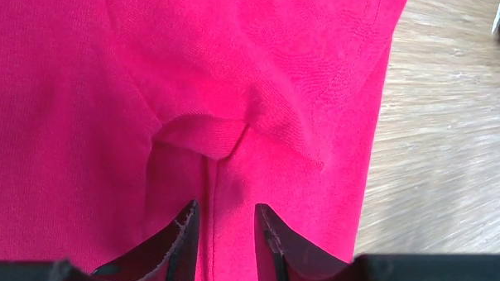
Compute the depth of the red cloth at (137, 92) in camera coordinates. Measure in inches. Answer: 4.9
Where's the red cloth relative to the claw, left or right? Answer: left
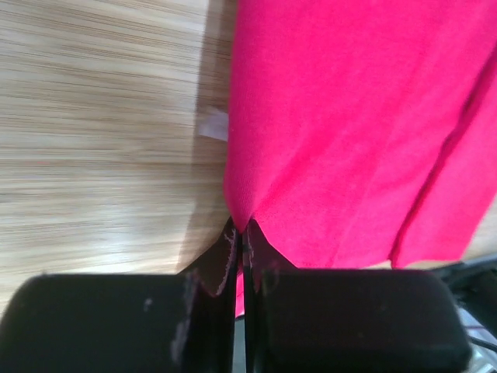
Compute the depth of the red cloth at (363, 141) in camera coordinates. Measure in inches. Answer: 6.2
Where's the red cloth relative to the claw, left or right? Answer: right
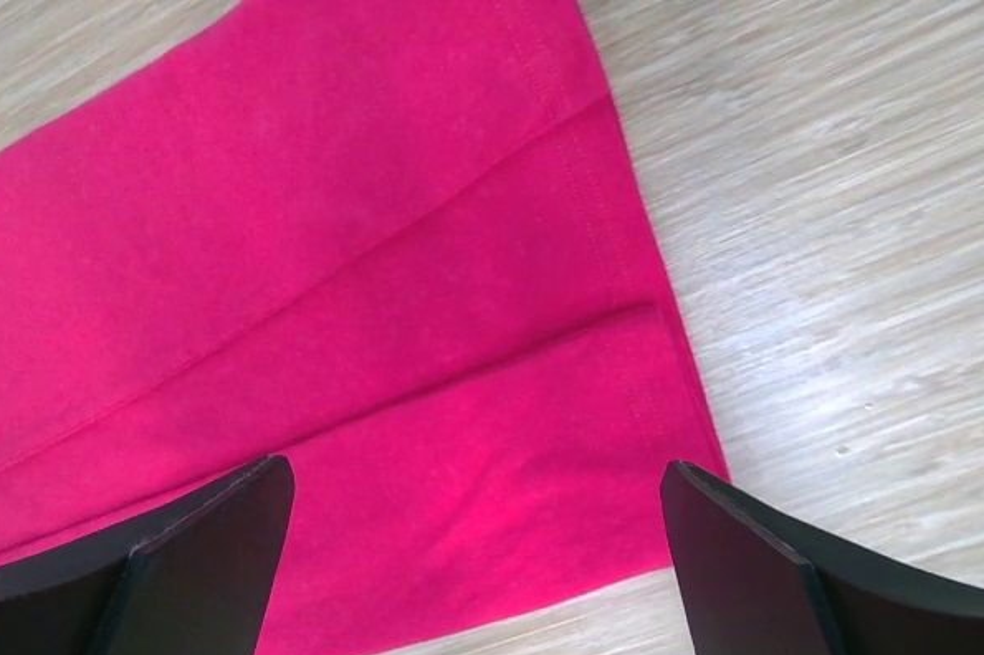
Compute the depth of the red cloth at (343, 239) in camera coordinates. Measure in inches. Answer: 9.8
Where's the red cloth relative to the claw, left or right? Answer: left
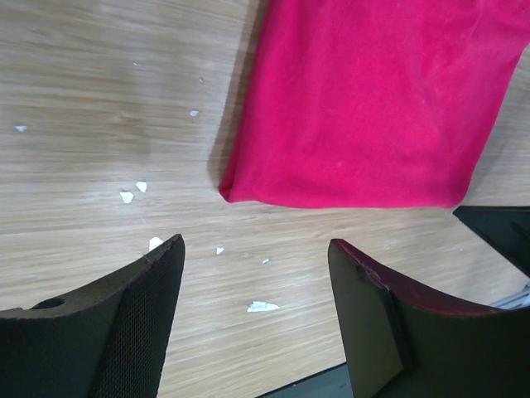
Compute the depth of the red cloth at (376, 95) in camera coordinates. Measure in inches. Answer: 8.8
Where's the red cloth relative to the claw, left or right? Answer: right
